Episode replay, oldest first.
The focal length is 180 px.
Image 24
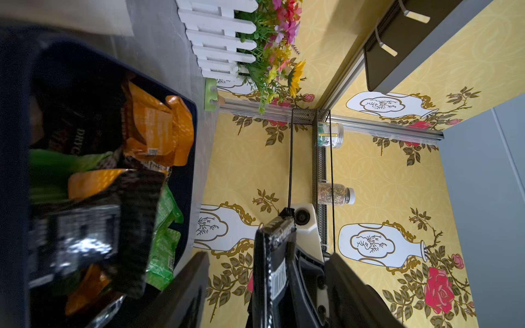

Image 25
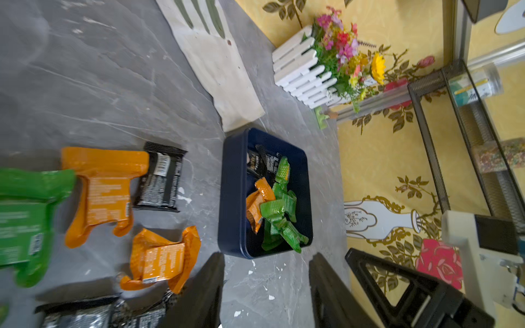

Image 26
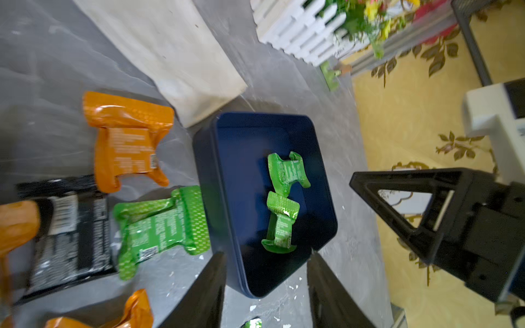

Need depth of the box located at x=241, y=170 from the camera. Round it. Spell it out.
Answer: twenty-six centimetres
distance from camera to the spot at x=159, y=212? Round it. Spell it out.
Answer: eighteen centimetres
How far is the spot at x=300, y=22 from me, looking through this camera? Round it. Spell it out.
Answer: thirty-three centimetres
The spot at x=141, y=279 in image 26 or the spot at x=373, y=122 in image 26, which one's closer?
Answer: the spot at x=141, y=279 in image 26
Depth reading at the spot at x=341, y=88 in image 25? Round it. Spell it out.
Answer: fifty centimetres
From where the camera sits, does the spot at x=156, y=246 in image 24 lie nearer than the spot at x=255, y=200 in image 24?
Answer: yes
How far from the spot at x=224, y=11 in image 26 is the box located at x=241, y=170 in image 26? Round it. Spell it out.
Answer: twenty-six centimetres
